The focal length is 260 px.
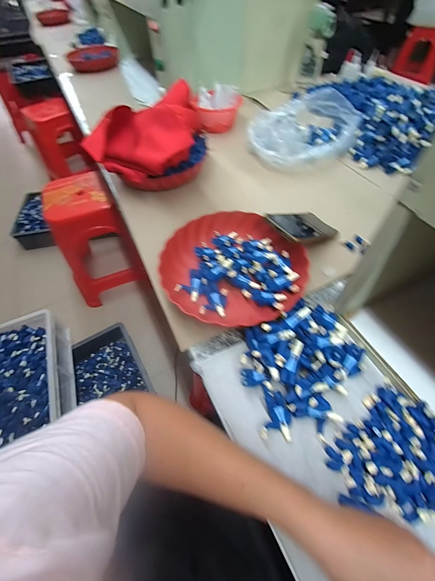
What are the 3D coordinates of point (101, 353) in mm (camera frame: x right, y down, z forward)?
(-480, 260, 1069)

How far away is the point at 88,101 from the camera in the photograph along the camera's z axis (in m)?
1.286

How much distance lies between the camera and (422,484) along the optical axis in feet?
0.909

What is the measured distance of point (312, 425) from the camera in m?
0.331

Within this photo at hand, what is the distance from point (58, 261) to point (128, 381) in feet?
3.177

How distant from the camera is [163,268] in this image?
16.96 inches

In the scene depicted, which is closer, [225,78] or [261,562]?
[261,562]

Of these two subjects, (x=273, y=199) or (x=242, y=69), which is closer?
(x=273, y=199)

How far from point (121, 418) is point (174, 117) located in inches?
21.63

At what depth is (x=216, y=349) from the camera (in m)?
0.392

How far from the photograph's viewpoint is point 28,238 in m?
1.515

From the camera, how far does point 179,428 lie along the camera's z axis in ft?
0.822

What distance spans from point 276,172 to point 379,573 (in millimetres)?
724

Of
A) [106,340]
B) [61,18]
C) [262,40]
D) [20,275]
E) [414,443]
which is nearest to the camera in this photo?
[414,443]

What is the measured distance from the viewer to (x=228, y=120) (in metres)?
0.770

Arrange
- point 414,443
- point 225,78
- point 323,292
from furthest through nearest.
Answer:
point 225,78
point 323,292
point 414,443

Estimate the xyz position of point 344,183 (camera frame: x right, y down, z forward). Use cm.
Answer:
(31.9, -26.8, 64.6)

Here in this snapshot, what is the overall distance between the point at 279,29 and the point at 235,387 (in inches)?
44.58

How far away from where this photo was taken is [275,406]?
329 mm

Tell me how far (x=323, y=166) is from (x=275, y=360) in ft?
1.862

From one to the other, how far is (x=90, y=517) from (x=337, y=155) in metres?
0.807

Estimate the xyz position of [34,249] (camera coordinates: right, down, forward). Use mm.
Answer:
(-1092, -244, 1537)
